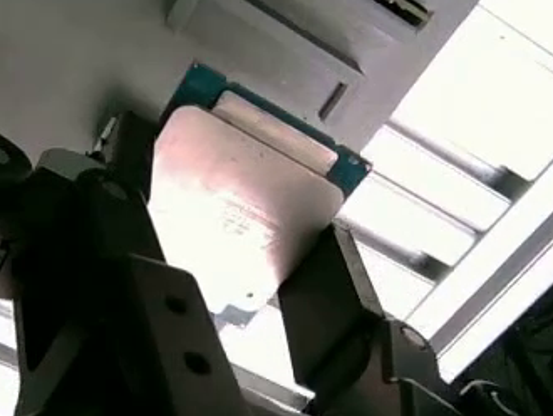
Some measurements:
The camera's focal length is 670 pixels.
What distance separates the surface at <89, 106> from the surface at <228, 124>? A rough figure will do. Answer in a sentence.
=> I get 0.08 m.
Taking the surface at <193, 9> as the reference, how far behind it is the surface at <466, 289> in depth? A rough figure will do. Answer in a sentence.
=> My estimate is 0.08 m.
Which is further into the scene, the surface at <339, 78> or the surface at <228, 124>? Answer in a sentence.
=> My answer is the surface at <339, 78>.
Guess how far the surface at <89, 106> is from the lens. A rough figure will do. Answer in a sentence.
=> The camera is 0.20 m from the surface at <89, 106>.
